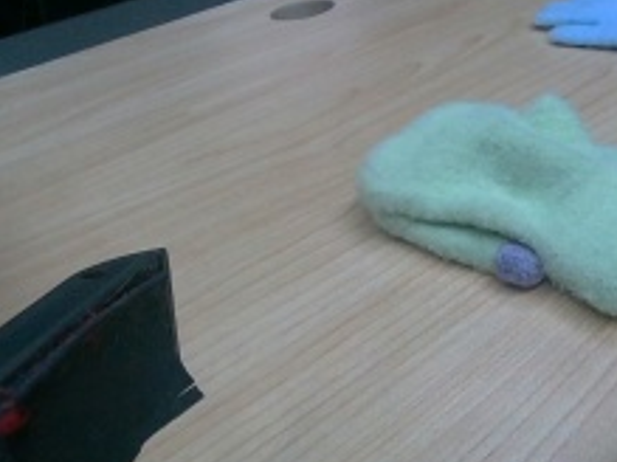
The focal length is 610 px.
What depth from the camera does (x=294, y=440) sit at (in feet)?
0.506

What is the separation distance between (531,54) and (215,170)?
7.04 inches

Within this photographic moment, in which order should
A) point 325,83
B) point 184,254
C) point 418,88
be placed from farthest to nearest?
point 325,83 > point 418,88 > point 184,254

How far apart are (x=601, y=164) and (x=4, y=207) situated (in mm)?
256

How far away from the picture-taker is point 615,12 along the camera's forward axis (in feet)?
1.055

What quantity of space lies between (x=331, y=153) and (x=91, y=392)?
210 mm

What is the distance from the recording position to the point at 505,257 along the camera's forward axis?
0.176m

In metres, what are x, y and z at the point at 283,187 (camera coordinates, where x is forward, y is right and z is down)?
(0.260, -0.009, -0.018)

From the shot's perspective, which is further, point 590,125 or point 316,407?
point 590,125

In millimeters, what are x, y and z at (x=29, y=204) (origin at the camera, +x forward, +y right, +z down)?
(297, -123, -12)

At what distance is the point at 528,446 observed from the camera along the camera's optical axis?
13.5 cm

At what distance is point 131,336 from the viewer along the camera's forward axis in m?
0.083

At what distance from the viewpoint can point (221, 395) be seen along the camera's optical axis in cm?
17.3

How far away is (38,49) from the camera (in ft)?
3.923

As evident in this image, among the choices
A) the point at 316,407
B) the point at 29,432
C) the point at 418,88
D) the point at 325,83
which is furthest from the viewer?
the point at 325,83

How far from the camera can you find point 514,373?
153 mm

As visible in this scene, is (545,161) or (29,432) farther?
(545,161)

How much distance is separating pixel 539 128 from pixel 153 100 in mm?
239

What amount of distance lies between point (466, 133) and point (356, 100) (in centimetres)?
11.6

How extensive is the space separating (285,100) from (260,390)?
0.201 m

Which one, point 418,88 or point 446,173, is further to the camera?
point 418,88

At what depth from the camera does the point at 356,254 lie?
8.30 inches

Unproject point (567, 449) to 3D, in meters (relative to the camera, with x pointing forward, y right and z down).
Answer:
(0.132, 0.060, 0.051)
